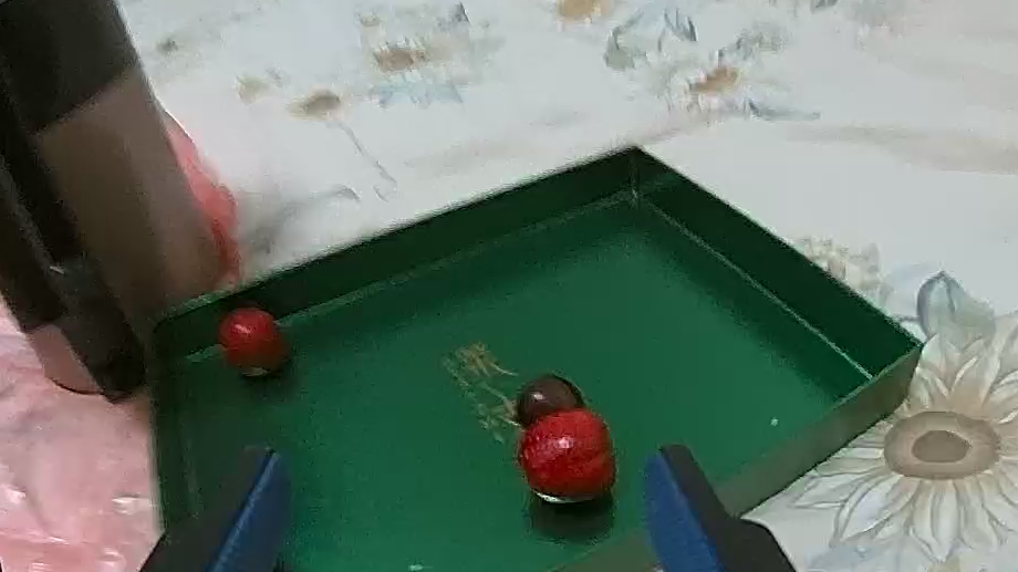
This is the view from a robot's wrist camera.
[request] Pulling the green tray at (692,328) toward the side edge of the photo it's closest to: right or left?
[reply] Right
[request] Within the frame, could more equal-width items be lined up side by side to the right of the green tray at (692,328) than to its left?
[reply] No
